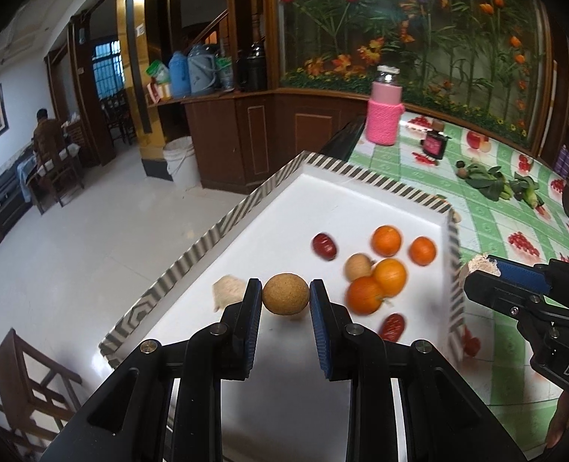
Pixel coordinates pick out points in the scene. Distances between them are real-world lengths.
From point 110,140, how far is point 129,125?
0.65 meters

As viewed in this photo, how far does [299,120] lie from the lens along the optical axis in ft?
4.26

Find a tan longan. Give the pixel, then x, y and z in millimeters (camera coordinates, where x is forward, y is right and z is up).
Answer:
(357,266), at (185, 61, -30)

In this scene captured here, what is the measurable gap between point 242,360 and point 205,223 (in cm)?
146.3

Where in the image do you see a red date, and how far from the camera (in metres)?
(325,246), 0.211 metres

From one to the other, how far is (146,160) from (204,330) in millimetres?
2326

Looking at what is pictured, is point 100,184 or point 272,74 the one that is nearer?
point 272,74

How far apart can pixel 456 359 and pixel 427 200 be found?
8.11 inches

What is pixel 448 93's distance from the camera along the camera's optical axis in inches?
35.39

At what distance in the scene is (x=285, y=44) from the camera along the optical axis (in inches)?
41.77

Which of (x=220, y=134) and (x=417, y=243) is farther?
(x=220, y=134)

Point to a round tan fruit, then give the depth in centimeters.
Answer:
(285, 294), 11.3 centimeters

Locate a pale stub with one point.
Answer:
[229, 290]

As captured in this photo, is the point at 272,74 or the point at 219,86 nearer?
the point at 272,74

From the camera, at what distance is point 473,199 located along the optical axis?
0.32 m

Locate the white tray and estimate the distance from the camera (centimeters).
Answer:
[325,197], 29.0 centimeters

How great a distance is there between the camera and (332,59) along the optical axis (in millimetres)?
1028

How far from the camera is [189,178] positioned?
1705 millimetres

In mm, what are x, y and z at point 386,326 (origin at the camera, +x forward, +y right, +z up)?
(154, 79, -74)

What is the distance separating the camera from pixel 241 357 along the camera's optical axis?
6.9 centimetres

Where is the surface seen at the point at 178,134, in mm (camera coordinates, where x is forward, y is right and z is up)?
(1724, -916, 841)

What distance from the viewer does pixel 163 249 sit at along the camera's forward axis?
50.42 inches
